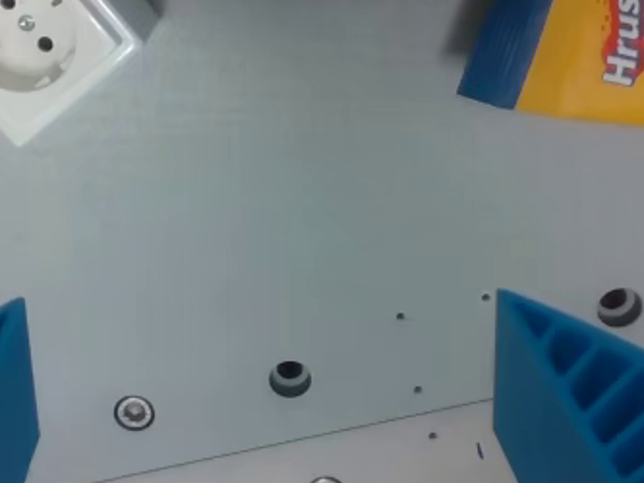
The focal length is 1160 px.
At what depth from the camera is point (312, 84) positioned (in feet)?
1.876

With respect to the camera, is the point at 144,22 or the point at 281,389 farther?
the point at 281,389

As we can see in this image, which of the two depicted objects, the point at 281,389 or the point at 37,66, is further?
the point at 281,389

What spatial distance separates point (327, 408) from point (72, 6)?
284mm

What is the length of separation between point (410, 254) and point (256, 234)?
8.2 cm

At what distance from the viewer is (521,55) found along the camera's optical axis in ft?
1.672

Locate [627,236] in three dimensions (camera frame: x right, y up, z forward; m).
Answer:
(0.157, 0.003, 0.614)

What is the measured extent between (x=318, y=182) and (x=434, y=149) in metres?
0.060

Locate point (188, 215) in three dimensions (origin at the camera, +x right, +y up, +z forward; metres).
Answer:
(-0.069, 0.014, 0.602)

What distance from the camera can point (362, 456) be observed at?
67.3cm

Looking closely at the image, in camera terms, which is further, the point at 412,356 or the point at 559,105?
the point at 412,356

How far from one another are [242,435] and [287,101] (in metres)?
0.203

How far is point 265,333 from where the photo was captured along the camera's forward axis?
0.635 m

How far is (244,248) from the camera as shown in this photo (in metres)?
0.611

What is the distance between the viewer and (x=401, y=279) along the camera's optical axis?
24.49 inches

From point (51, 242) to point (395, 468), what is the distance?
23.7 centimetres

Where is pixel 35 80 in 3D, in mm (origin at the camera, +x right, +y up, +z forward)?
(-123, 70, 498)

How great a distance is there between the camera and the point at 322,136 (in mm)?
584

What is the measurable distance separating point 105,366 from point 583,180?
0.273 m

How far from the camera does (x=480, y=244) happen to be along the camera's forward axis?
615mm

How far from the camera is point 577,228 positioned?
2.007 feet
